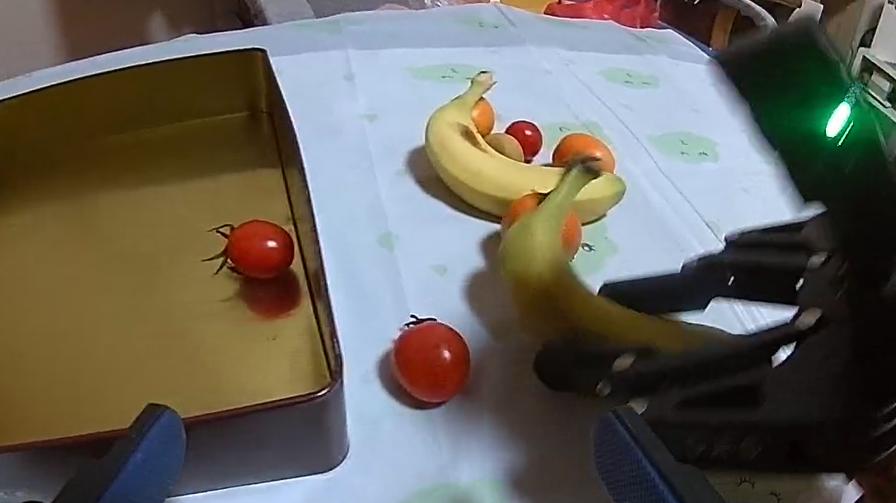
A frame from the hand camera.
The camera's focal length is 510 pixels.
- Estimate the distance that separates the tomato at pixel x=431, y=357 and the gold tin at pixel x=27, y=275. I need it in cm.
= 22.0
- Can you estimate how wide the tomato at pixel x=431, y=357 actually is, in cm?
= 3.0
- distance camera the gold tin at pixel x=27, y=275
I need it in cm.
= 22.8
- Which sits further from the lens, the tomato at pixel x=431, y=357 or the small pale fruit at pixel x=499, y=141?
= small pale fruit
